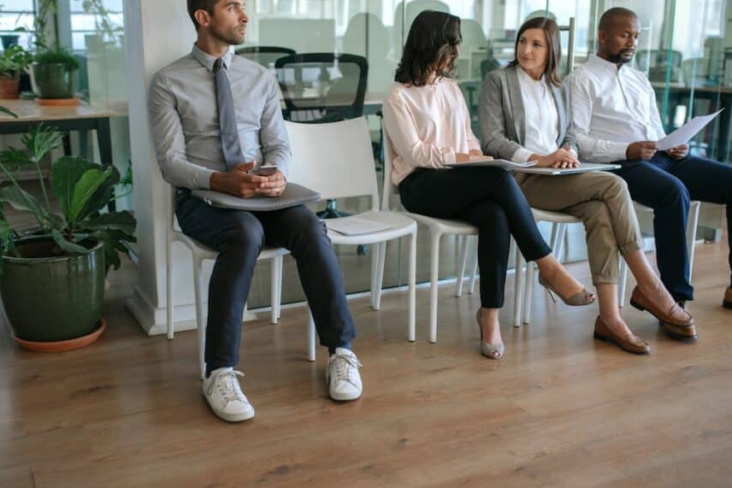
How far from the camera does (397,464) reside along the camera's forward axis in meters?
2.23

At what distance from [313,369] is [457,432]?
0.65 metres

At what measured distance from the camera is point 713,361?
2.99 metres

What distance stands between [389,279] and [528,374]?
1147 mm

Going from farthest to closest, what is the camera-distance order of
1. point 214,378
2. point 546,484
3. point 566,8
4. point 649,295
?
point 566,8 → point 649,295 → point 214,378 → point 546,484

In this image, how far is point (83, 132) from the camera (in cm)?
463

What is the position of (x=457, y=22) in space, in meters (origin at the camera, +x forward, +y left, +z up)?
(3.14, -0.34, 0.83)

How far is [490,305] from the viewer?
9.91 ft

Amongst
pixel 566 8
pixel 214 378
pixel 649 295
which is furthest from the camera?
pixel 566 8

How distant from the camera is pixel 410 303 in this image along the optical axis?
3067mm

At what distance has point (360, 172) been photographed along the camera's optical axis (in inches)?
130

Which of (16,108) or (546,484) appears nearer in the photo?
(546,484)

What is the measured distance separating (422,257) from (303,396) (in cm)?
154

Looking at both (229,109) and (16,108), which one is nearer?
(229,109)

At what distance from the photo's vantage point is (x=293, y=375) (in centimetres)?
283

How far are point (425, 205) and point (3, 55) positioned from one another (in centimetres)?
308

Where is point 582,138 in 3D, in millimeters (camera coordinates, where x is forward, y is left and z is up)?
(3546, -915, 448)

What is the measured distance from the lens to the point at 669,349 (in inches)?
122

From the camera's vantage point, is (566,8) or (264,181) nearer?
(264,181)

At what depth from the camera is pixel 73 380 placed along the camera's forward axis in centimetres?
277

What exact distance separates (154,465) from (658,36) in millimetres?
3392

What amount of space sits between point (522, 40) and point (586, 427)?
157 centimetres

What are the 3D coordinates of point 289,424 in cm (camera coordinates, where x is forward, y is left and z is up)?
(247, 23, -53)
